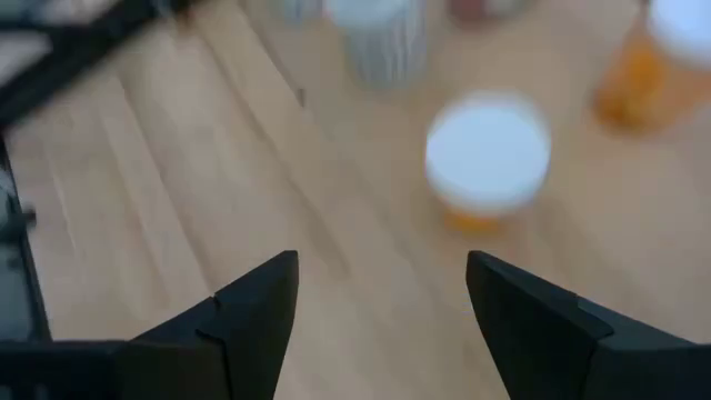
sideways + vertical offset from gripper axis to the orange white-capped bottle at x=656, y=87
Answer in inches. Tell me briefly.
The offset is 4.7 inches right and 1.9 inches up.
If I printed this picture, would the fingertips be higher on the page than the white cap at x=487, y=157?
No.
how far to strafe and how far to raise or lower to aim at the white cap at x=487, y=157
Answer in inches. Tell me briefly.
Just 1.6 inches right and 0.9 inches up.
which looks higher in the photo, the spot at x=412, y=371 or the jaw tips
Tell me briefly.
In the photo, the jaw tips appear higher than the spot at x=412, y=371.
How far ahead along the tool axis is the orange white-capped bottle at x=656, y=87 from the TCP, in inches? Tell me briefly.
2.6 inches along the approach axis.
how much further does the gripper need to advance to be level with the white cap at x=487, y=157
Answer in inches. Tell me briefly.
About 1.5 inches.
